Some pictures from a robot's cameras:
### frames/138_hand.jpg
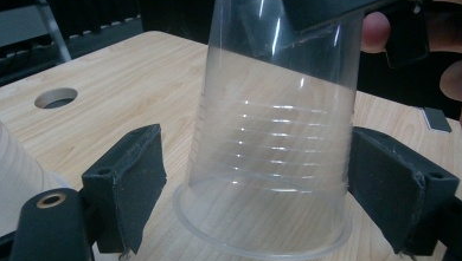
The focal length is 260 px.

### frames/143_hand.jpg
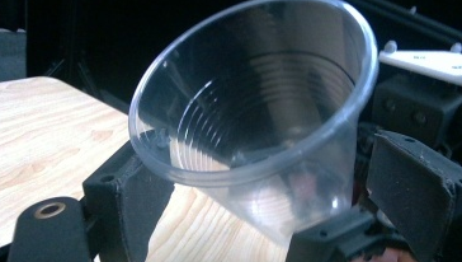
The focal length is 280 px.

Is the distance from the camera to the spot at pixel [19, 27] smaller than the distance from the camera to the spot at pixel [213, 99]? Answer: No
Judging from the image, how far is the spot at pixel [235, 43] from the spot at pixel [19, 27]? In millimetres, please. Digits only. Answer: 2617
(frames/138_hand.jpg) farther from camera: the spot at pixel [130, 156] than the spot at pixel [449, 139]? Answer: No
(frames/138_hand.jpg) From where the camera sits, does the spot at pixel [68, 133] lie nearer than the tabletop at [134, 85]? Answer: Yes
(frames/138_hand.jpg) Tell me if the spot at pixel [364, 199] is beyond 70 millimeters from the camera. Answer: Yes
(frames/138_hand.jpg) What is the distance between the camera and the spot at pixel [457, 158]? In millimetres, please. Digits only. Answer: 264
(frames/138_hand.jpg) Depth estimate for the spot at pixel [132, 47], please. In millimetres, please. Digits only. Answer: 456
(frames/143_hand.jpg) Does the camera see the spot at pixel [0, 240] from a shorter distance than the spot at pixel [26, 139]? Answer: Yes
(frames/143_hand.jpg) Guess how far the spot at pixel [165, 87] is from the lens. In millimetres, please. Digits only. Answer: 112
